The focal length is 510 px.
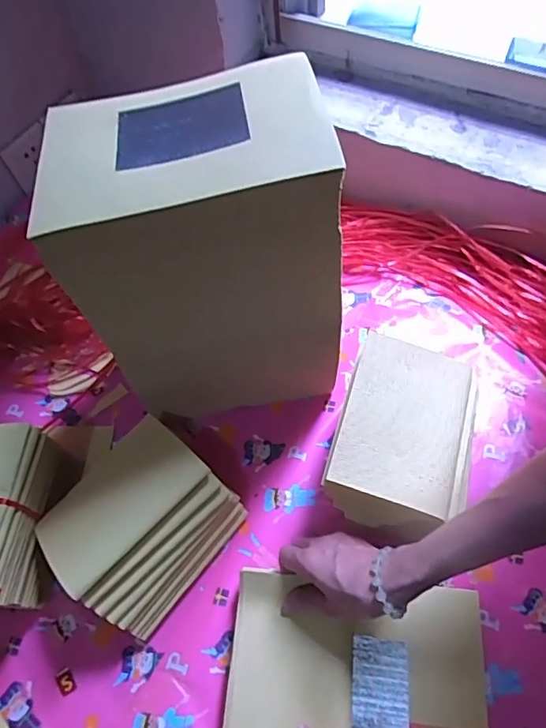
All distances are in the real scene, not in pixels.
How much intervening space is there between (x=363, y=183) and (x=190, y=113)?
1.179ft

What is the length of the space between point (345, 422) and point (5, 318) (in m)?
0.503

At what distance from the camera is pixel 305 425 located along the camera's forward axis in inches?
24.77

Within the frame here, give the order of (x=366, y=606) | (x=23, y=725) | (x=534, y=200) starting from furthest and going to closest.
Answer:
(x=534, y=200) > (x=23, y=725) > (x=366, y=606)

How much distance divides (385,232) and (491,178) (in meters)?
0.155

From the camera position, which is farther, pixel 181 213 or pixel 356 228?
pixel 356 228

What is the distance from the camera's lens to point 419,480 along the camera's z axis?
46.7 cm

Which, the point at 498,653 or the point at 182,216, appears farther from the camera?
the point at 498,653

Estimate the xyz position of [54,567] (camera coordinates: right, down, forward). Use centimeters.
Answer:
(-19.9, 18.6, 46.7)

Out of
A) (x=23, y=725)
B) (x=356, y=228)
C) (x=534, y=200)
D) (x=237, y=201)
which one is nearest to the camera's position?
(x=237, y=201)

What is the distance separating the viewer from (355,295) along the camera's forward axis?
717 millimetres

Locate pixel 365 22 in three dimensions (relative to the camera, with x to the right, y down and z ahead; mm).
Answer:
(141, -518, 776)

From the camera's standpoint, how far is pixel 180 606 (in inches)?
21.31

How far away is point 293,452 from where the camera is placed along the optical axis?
2.010 ft

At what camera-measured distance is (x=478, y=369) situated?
25.70 inches

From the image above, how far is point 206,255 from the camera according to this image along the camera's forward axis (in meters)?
0.410

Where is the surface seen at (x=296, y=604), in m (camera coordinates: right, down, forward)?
(0.022, 0.228, 0.485)

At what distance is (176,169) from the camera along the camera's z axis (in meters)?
0.378

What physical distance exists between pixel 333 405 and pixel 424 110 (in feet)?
1.380

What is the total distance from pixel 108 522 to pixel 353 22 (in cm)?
79.8

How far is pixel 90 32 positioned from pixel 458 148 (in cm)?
58.7

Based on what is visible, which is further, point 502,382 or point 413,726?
point 502,382

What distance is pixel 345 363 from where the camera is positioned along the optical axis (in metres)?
0.673
